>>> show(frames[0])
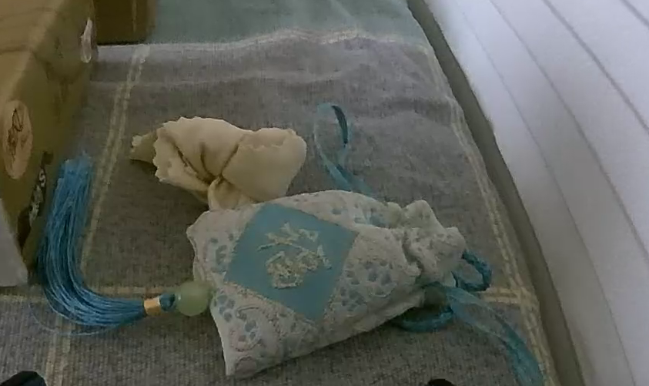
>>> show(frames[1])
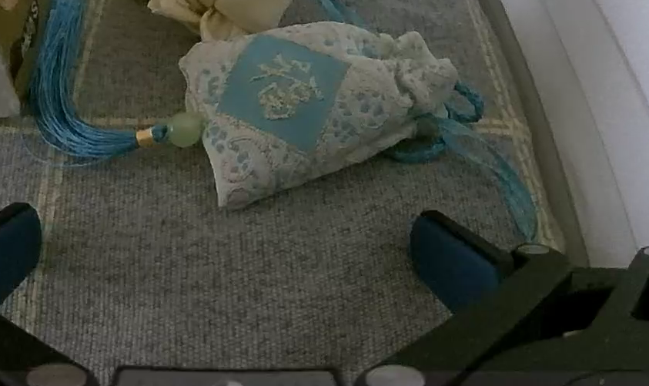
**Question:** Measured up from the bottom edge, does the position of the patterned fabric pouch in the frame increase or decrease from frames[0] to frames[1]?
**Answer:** increase

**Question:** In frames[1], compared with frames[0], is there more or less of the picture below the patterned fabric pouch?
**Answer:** more

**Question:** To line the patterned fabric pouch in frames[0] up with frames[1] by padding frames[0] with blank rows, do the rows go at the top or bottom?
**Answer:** bottom

